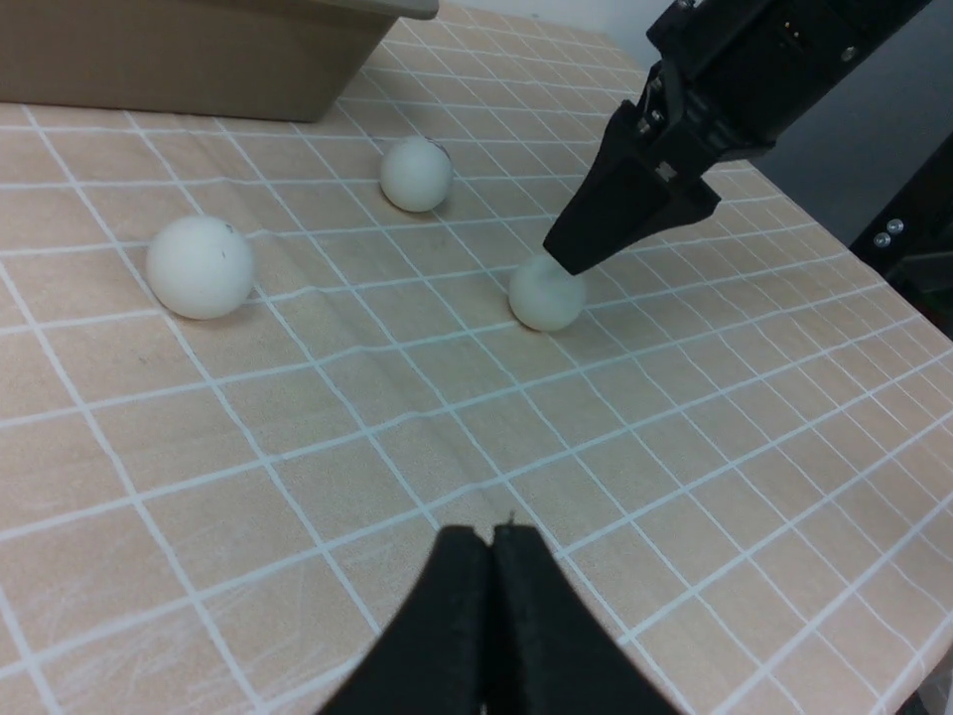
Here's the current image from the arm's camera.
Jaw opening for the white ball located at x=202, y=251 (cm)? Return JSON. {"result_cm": 3.8}
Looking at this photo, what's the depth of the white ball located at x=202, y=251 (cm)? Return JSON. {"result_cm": 32.5}
